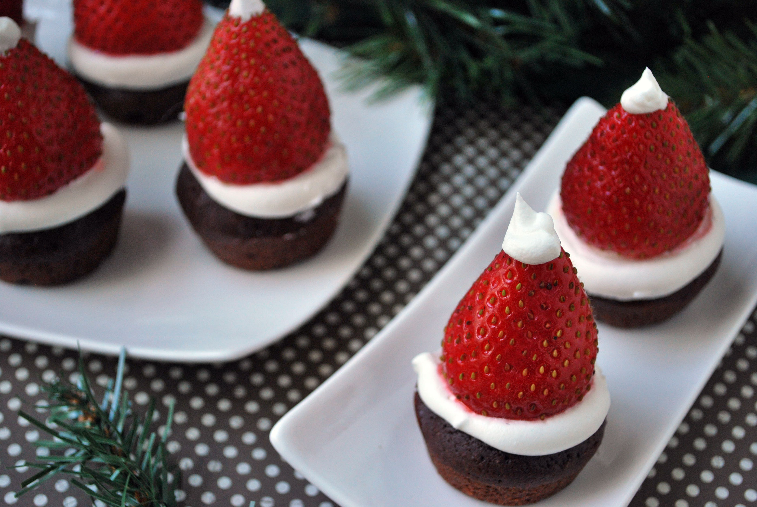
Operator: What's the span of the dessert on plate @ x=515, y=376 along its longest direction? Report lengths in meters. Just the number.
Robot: 0.067
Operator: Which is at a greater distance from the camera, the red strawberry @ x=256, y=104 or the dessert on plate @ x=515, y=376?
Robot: red strawberry
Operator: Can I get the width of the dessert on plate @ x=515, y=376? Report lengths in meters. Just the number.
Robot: 0.045
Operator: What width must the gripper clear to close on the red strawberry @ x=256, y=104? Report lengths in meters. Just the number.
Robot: 0.038
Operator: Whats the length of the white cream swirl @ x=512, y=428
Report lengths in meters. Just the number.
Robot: 0.042
